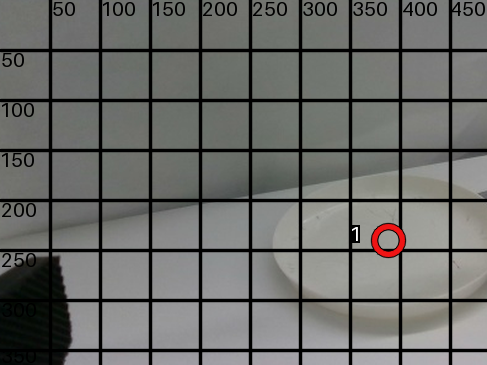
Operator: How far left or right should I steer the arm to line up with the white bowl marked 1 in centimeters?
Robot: right by 8.6 centimeters
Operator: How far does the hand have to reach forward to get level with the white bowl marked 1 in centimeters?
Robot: roughly 30.7 centimeters
